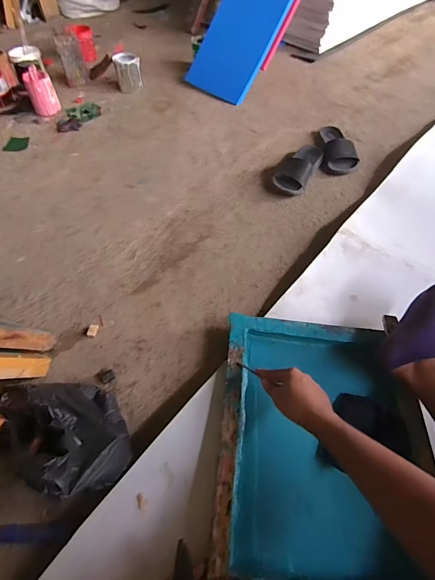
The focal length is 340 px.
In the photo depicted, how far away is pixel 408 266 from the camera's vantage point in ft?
2.747

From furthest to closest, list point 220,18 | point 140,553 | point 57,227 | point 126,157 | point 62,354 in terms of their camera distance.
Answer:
point 220,18
point 126,157
point 57,227
point 62,354
point 140,553

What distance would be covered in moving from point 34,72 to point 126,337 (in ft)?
3.672

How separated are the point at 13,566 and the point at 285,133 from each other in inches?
52.72

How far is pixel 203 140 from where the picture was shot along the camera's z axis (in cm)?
117.4

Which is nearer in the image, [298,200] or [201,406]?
[201,406]

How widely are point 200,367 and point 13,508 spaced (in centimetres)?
38.4

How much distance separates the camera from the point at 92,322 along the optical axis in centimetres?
78.8

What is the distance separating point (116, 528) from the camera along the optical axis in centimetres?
54.3

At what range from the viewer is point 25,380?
2.221 feet

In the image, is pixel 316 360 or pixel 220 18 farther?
pixel 220 18

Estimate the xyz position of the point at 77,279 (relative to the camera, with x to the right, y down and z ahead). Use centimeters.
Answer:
(-35.4, -2.9, 85.1)

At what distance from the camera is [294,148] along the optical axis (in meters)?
1.142

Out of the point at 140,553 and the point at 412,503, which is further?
the point at 140,553

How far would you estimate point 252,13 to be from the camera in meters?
1.284

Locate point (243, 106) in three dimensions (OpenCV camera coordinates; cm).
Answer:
(10.4, -73.4, 130.2)

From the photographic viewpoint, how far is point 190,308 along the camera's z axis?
2.639 feet

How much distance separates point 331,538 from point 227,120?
1251 mm

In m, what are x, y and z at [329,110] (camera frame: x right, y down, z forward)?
(0.443, -0.709, 1.287)

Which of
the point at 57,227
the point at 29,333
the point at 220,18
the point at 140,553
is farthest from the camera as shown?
the point at 220,18

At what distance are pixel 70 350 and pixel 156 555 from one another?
412 millimetres

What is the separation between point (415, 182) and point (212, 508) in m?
1.032

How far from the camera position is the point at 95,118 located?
1244 millimetres
